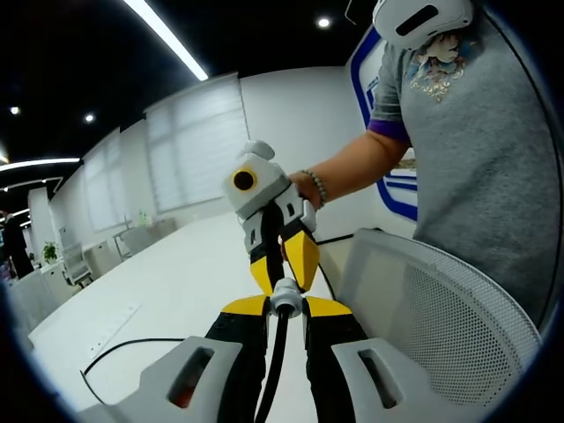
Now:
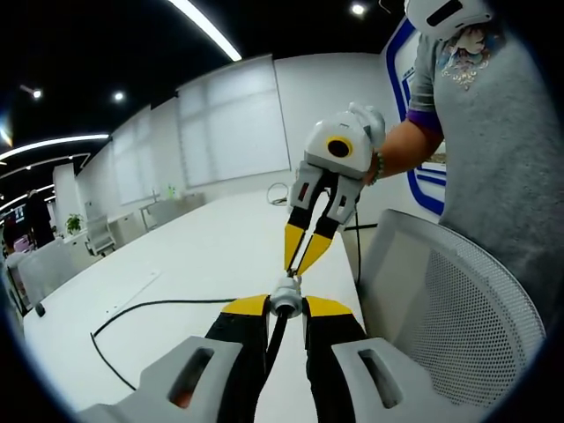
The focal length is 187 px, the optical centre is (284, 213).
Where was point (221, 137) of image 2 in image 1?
[189, 160]
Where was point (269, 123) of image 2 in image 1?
[236, 143]
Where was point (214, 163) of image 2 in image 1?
[183, 186]
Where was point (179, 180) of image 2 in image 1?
[150, 205]
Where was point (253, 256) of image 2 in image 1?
[229, 283]
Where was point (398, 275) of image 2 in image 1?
[377, 291]
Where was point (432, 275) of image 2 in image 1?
[411, 288]
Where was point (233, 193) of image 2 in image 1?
[204, 216]
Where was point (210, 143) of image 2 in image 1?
[178, 166]
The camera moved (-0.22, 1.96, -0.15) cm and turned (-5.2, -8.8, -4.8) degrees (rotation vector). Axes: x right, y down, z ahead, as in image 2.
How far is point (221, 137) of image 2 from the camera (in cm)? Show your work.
Same point in image 1: (189, 160)
Lens distortion: too large to triangulate
Depth ≈ 231.1 cm
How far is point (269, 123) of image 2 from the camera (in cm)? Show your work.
Same point in image 1: (236, 143)
Lens distortion: too large to triangulate
Depth ≈ 216.0 cm
